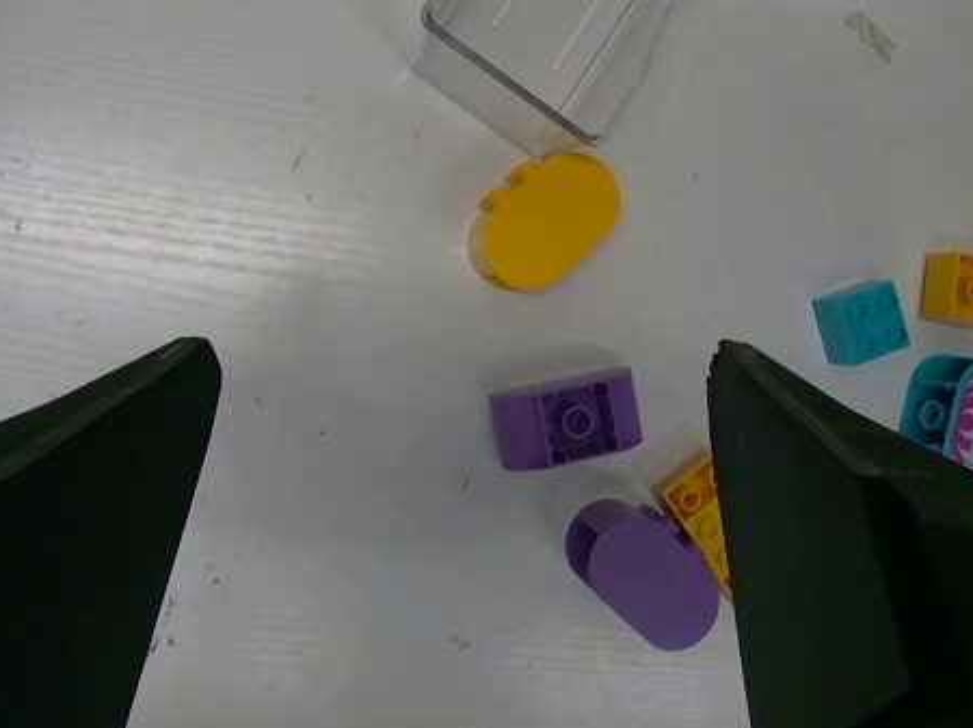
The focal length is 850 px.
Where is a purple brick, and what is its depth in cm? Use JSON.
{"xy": [574, 420], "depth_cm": 35.7}
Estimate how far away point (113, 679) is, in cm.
11.2
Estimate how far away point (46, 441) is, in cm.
9.8
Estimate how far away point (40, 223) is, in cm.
32.7
